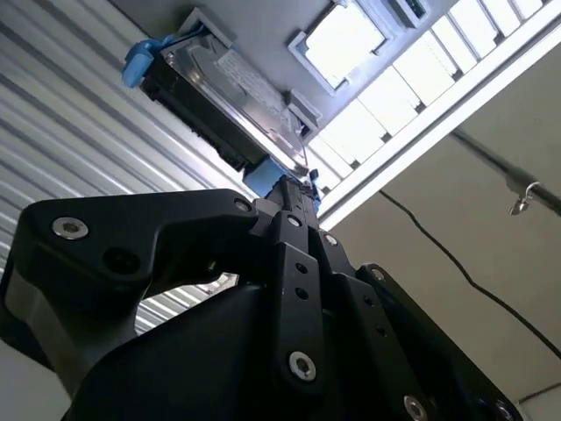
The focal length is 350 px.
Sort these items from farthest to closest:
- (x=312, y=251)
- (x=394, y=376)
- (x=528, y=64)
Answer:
(x=528, y=64), (x=312, y=251), (x=394, y=376)

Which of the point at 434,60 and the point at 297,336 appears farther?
the point at 434,60

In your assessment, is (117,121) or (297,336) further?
(117,121)

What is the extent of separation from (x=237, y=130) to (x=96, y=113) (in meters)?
0.214

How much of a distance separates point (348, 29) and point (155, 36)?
15.4 cm

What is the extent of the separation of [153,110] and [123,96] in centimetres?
2.8

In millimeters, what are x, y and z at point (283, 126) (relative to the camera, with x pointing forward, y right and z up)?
(212, 3, 50)

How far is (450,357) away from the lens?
0.088 metres

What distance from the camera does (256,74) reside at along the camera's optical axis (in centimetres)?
27.4

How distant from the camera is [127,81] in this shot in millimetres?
146

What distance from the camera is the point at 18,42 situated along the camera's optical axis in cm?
28.4

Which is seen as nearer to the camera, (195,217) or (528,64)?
(195,217)

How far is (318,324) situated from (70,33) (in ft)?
1.048

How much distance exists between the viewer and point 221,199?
109 mm

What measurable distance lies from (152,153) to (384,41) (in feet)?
0.757

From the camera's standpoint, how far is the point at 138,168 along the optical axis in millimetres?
346

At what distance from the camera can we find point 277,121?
0.210 m

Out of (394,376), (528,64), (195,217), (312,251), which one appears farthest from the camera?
(528,64)

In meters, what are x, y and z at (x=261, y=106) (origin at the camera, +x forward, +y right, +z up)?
(0.205, -0.010, 0.060)

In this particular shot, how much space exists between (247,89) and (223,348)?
17.4 centimetres

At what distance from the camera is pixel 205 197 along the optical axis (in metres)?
0.106

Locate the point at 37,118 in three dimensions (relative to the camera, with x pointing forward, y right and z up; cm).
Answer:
(31.7, -22.3, 8.3)

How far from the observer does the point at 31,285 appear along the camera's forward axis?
0.069m
